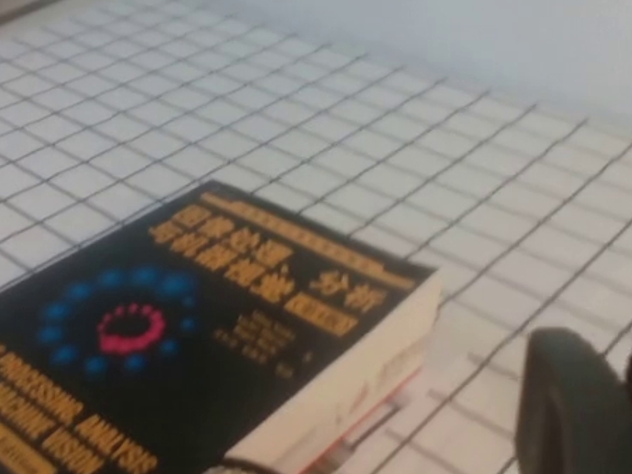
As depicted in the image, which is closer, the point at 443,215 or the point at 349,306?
the point at 349,306

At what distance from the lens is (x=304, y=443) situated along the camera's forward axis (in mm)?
432

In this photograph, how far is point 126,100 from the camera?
0.791 meters

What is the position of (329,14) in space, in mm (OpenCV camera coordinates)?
(14, -233, 893)

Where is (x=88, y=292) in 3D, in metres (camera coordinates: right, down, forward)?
(-0.126, 0.031, 0.467)

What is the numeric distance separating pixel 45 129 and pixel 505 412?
47.3 cm

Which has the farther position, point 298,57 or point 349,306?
point 298,57

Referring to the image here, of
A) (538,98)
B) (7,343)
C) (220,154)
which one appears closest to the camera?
(7,343)

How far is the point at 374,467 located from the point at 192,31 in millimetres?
617

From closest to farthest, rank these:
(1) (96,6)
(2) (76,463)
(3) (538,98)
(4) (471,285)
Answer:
(2) (76,463)
(4) (471,285)
(3) (538,98)
(1) (96,6)

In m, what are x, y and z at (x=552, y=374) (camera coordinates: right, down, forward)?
(0.027, 0.016, 0.099)

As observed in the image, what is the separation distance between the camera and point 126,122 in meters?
0.756

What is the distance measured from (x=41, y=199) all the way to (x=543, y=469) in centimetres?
59.9

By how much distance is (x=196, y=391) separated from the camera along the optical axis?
40.5cm

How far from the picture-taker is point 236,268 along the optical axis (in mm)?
486

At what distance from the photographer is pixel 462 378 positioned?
1.647 ft

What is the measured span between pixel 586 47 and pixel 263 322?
1.443 ft

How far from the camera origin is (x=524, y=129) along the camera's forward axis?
0.759 m

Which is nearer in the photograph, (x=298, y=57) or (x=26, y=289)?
(x=26, y=289)

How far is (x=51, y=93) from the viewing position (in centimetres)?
80.3

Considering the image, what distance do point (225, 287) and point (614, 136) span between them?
42.8 centimetres

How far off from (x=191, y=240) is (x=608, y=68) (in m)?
0.419

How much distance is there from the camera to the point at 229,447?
378 millimetres
